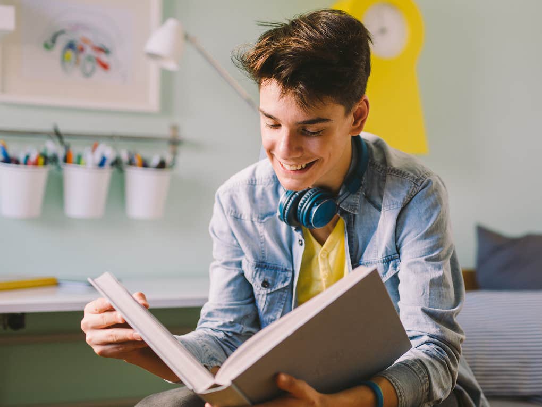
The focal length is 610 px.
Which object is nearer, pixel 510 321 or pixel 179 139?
pixel 510 321

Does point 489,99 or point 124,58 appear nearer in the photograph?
point 124,58

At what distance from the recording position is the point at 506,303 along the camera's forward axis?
5.81 feet

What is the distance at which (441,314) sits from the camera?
1.05 meters

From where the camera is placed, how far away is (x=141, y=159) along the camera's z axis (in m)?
1.92

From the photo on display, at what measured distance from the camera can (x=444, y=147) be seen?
2.31 meters

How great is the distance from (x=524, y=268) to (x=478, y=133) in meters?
0.62

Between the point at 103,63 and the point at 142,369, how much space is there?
1.02 m

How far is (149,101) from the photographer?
2.01m

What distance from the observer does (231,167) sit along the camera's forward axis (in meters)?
2.12

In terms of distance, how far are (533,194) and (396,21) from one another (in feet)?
3.05

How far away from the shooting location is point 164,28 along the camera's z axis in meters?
1.83

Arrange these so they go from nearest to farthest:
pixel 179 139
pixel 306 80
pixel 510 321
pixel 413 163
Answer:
pixel 306 80 < pixel 413 163 < pixel 510 321 < pixel 179 139

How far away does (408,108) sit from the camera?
2.12m

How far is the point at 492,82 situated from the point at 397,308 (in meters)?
1.49

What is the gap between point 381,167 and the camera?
3.96ft

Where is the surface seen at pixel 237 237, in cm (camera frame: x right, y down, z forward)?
(-7, 7, 125)

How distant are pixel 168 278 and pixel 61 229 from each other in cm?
37

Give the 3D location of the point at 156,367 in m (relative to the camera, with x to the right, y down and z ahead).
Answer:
(-0.19, 0.28, 1.03)

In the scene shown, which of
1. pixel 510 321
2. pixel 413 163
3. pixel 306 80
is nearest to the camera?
pixel 306 80

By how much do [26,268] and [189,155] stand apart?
0.62m

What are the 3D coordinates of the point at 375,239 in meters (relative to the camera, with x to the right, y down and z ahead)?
(0.20, 0.07, 1.18)
